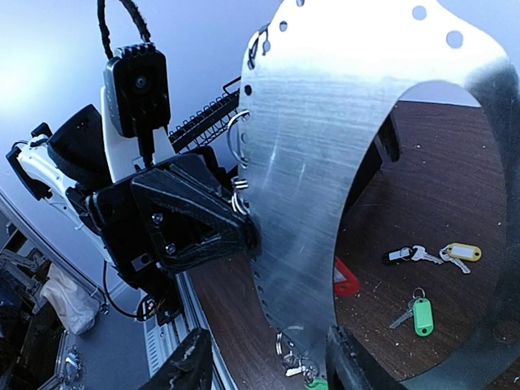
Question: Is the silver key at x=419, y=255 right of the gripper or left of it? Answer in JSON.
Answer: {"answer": "right"}

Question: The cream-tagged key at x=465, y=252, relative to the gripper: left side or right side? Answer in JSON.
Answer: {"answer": "right"}

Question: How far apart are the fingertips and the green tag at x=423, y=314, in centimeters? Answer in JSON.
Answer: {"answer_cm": 26.8}

